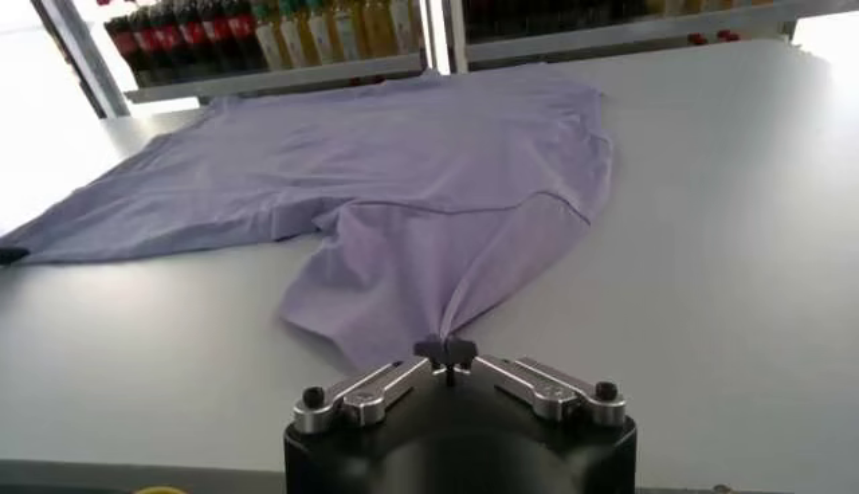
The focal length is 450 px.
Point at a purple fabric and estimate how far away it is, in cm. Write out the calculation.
Location: (443, 172)
Opposite edges: (44, 263), (605, 195)
Size in the image = sqrt((605 - 44)**2 + (263 - 195)**2) = 565 px
Real size ~ 47.0 cm
Depth = focal length * real size / size in the image = 450 * 47.0 / 565 = 37.4 cm
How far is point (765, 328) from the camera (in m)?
0.22
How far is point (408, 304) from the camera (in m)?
0.27
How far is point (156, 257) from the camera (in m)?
0.36
